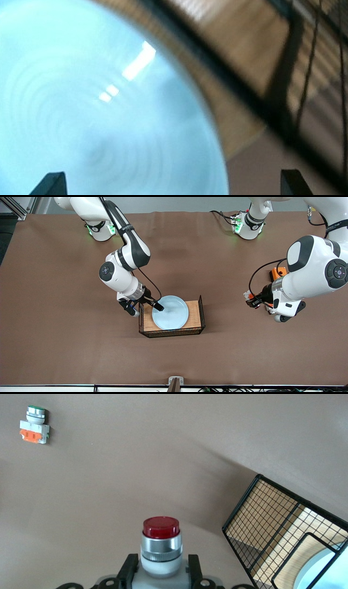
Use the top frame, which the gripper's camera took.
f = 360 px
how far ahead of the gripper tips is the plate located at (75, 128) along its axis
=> 3.9 centimetres
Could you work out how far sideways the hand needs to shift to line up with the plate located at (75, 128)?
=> 5.8 centimetres left
